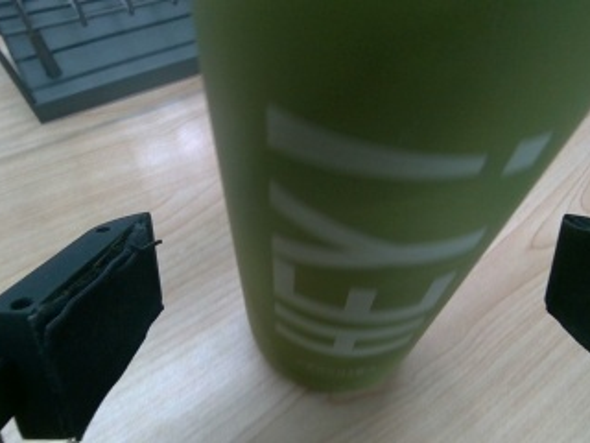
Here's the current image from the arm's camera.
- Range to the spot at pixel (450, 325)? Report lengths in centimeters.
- about 17.5 centimeters
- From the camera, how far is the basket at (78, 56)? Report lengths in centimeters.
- about 25.5 centimeters
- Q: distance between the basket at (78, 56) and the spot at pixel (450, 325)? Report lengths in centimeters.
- about 26.6 centimeters
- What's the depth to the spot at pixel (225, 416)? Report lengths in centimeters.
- about 15.4 centimeters
